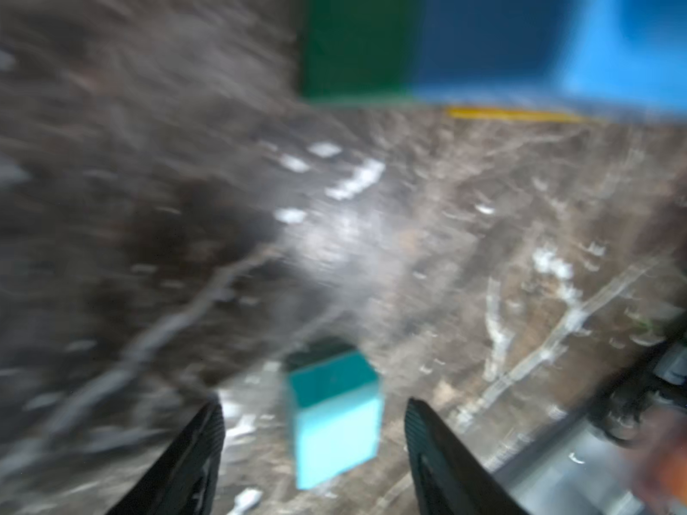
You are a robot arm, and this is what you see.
How far left or right should I steer the arm to line up with the loose pale blue brick at [334, 419] (centimetres)?
Answer: Right: 0.8 centimetres.
What's the z-distance of the loose pale blue brick at [334, 419] from the camera?
A) 4.9 centimetres B) 16.7 centimetres C) 9.1 centimetres
Answer: C
